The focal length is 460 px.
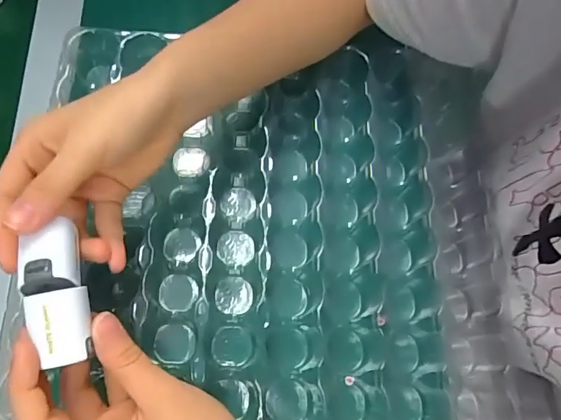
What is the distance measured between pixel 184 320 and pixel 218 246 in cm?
6.1

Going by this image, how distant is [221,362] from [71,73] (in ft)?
0.809

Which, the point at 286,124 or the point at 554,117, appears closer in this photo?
the point at 554,117

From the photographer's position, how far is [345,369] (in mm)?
332

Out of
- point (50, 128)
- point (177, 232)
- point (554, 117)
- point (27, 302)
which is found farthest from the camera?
point (177, 232)

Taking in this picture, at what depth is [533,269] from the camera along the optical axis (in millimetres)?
310

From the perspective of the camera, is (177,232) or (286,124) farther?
(286,124)

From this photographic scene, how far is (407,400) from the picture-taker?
0.334 meters

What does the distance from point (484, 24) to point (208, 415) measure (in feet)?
0.929

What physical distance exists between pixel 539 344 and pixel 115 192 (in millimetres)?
279

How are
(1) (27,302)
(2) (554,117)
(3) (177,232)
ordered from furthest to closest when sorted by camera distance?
(3) (177,232) > (2) (554,117) > (1) (27,302)

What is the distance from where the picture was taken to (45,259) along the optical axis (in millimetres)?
214

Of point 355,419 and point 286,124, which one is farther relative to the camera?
point 286,124

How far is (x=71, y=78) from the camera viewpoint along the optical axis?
13.68 inches

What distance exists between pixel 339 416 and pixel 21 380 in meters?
0.208

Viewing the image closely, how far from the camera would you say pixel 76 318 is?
0.715 ft

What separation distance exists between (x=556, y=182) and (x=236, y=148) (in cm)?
22.1

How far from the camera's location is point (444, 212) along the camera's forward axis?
15.11 inches

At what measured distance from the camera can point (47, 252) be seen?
0.714ft

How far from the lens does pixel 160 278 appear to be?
1.090ft

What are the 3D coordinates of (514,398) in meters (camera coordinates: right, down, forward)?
(0.145, 0.118, 0.294)

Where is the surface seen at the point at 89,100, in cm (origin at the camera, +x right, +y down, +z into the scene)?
(-10.4, -5.9, 24.2)

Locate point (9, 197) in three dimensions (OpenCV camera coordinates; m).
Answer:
(-0.144, -0.007, 0.232)
